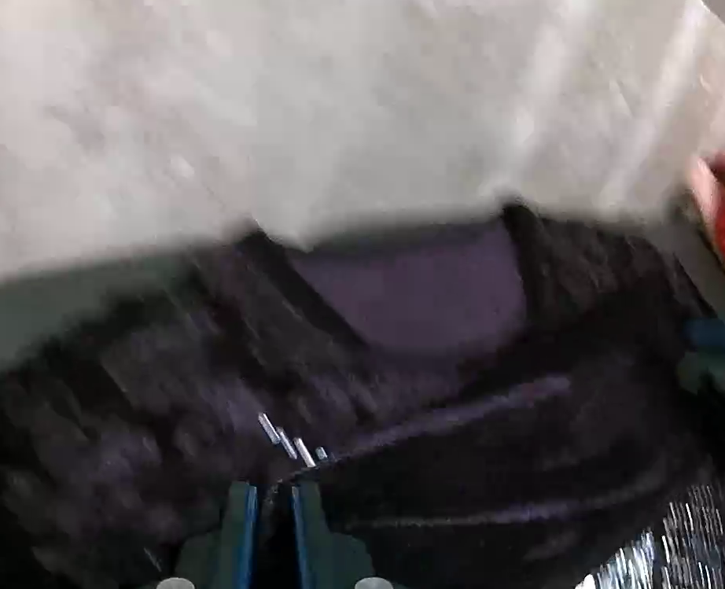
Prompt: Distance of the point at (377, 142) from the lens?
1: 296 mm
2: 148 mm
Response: 1: 296 mm

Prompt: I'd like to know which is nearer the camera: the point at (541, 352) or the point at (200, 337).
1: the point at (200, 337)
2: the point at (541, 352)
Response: 1: the point at (200, 337)

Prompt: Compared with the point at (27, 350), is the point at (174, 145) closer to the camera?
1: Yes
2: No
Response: 2: No

